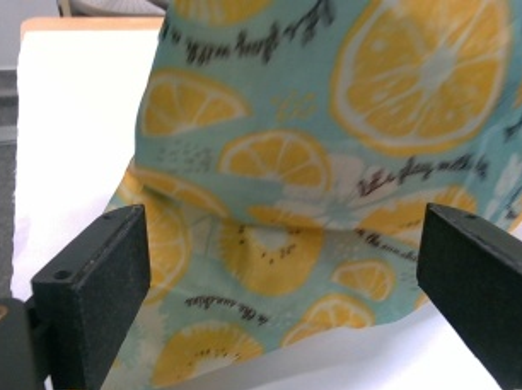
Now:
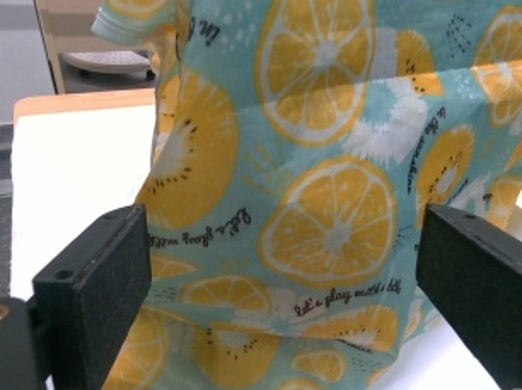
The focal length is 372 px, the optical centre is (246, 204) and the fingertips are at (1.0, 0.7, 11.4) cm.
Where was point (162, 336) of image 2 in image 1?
[185, 236]
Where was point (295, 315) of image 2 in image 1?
[358, 195]
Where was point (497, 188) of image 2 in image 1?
out of view
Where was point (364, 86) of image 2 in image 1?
out of view
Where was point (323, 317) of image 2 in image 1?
[392, 199]
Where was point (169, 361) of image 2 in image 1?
[193, 263]
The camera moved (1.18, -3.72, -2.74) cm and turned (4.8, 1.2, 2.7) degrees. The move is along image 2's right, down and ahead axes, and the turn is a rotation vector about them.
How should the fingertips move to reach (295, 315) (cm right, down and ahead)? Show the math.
Same point in image 1: (358, 195)
Lens distortion: small
Without the rotation = (358, 195) rotated by (-4.8, -1.2, -2.7) degrees = (350, 221)
Shift in y = 221 − 315 = -94 px
Pixels from centre = 221 − 204 = 17 px
Depth = (focal length × move down − pixels from centre × move ahead) ÷ shift = (372 × (-3.72) − 17 × (-2.74)) ÷ (-94) = (-1383.84 − (-46.58)) ÷ (-94) = -1337.26 ÷ (-94) = 14.2 cm
Right of the camera = (x − centre x) × depth ÷ focal length = (295 − 246) × 14.2 ÷ 372 = 1.9 cm
Down from the camera = (y − centre y) × depth ÷ focal length = (315 − 204) × 14.2 ÷ 372 = 4.2 cm
Offset = (right, down, depth) − fingertips = (1.9, 4.2, 14.2) − (1.0, 0.7, 11.4) = (0.9, 3.5, 2.8) cm
Would the fingertips close on that exact spot? no
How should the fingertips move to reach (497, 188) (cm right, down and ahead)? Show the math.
Same point in image 1: out of view, so can't triangulate
Depth ≈ 20.8 cm
Right of the camera ≈ 14.2 cm
Down from the camera ≈ -0.9 cm
Offset = (right, down, depth) − fingertips = (14.2, -0.9, 20.8) − (1.0, 0.7, 11.4) = (13.2, -1.6, 9.4) cm
Would the fingertips close on that exact spot? no
